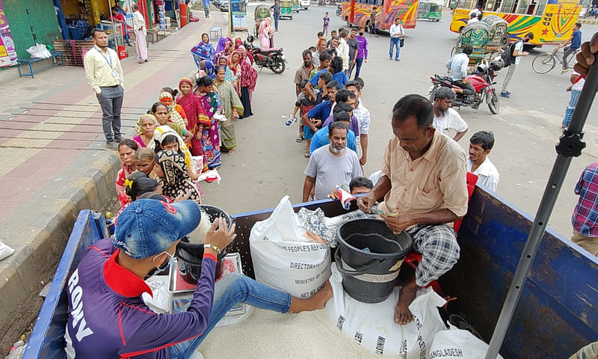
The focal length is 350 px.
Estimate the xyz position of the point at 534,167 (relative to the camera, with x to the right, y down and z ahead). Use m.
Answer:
(4.18, -0.22, 6.22)

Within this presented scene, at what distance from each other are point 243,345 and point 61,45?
36.2 ft

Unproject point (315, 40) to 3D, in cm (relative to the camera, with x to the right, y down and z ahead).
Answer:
(91, -751, 1902)

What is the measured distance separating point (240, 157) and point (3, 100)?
16.3 feet

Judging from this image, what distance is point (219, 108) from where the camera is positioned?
5.72 metres

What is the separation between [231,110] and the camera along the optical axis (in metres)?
6.11

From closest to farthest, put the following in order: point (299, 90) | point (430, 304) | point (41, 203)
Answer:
point (430, 304) < point (41, 203) < point (299, 90)

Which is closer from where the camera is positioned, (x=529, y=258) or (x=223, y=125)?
(x=529, y=258)

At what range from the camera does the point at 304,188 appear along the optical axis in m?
3.80

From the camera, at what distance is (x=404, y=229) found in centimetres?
217

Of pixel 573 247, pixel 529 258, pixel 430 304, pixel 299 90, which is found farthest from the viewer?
pixel 299 90

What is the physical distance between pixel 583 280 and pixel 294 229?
162 cm

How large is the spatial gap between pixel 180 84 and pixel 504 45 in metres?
14.6

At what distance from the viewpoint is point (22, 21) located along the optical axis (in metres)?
8.54

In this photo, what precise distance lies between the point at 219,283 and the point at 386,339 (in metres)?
1.12

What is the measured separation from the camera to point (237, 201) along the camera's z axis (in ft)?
16.3

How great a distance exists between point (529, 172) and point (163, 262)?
6.35m

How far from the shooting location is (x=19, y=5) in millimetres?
8438

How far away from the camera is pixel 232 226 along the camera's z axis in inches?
79.4

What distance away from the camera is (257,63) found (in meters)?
12.7

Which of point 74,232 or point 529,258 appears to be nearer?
point 529,258

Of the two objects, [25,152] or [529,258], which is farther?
[25,152]

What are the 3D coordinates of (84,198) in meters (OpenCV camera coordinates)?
(-2.51, 0.22, 4.11)
